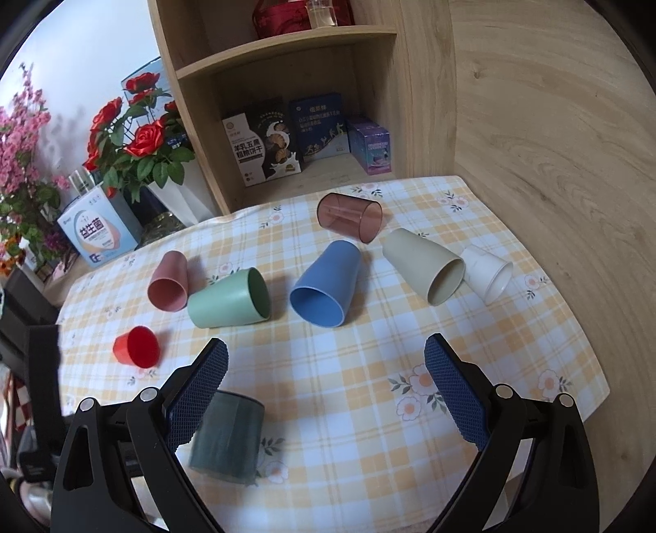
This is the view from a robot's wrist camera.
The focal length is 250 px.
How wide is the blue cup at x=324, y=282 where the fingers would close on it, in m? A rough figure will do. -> 0.06 meters
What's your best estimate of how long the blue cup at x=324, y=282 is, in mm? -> 116 millimeters
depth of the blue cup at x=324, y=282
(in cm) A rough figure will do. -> 28 centimeters
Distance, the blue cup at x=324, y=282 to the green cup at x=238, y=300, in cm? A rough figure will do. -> 11 centimeters
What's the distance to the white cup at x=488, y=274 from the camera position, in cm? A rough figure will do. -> 26 centimeters
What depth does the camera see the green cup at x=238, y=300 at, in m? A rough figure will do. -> 0.29 meters
